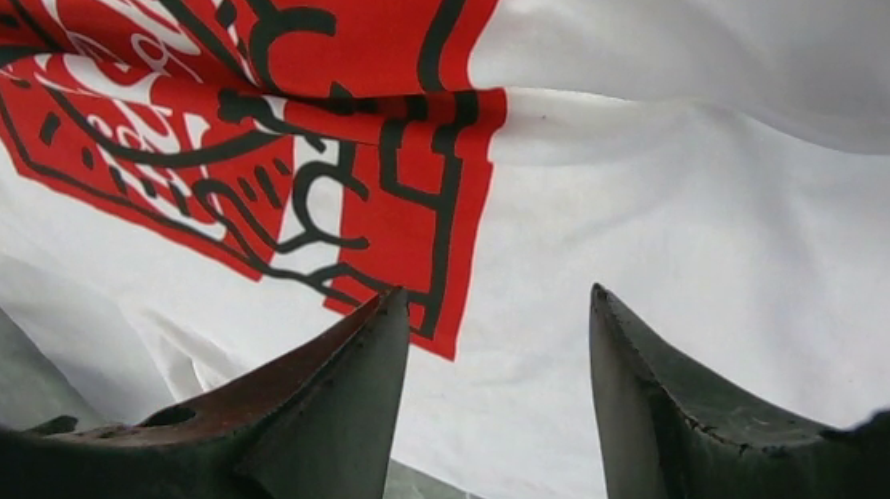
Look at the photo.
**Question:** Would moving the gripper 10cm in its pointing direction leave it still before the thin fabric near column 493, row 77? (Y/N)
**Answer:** N

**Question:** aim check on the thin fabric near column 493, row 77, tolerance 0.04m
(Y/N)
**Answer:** Y

